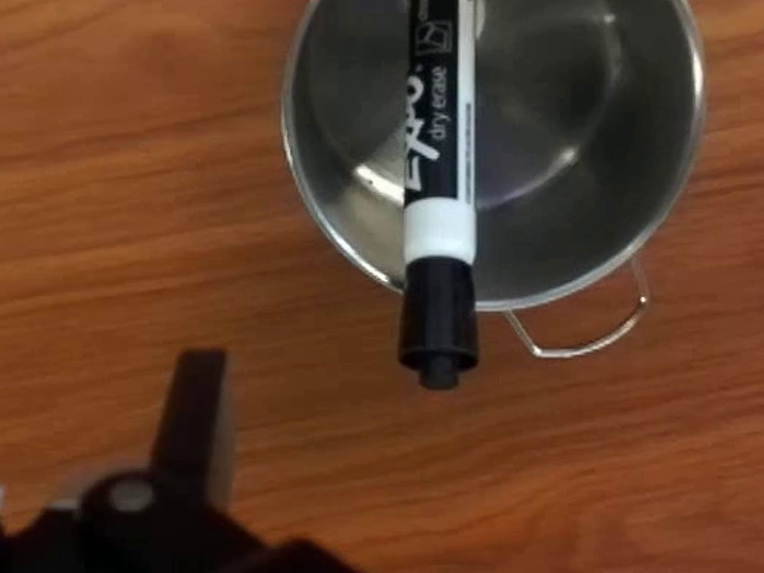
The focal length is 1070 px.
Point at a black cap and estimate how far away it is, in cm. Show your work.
Position in the image: (438, 347)
Edges: (438, 257), (438, 388)
Apparent span = 388 - 257 = 131 px
True span ≈ 2.9 cm
Depth = focal length * true span / apparent span = 1070 * 2.9 / 131 = 23.7 cm
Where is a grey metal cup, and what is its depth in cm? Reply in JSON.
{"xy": [588, 48], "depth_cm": 30.0}
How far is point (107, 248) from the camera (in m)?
0.326
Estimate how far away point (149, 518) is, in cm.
11.0
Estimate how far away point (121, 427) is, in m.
0.347
